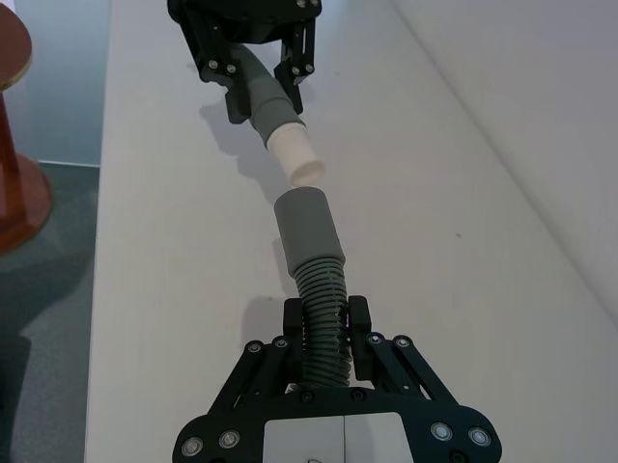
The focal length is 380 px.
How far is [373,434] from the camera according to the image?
0.10 m

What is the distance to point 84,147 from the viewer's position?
1.22 meters

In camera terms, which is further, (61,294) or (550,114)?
(61,294)

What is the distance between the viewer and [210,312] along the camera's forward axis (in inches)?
10.25

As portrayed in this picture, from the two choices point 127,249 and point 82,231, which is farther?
point 82,231

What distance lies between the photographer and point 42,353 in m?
0.85

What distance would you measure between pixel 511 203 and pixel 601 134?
12.6 centimetres

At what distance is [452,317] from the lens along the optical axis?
32.1 centimetres

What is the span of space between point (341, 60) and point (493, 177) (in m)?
0.23

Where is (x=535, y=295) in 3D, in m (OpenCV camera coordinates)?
(0.218, 0.062, 0.365)

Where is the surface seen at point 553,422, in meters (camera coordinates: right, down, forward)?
(0.194, 0.153, 0.301)

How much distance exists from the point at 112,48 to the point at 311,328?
0.35 metres

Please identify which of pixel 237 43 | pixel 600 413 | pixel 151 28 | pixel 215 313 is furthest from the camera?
pixel 151 28

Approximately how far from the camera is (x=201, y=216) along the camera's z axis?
0.959ft

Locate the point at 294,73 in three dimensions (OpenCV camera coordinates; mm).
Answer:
(-10, -94, 225)

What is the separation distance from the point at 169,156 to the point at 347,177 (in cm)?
16.2

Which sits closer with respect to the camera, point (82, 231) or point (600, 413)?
point (600, 413)

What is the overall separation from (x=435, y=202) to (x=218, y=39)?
0.873 feet

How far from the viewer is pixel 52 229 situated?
1.00 metres

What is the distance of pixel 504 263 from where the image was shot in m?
0.37

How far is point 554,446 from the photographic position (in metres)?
0.29

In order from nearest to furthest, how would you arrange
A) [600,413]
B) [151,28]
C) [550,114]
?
1. [600,413]
2. [151,28]
3. [550,114]

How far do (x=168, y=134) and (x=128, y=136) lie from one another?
0.03m
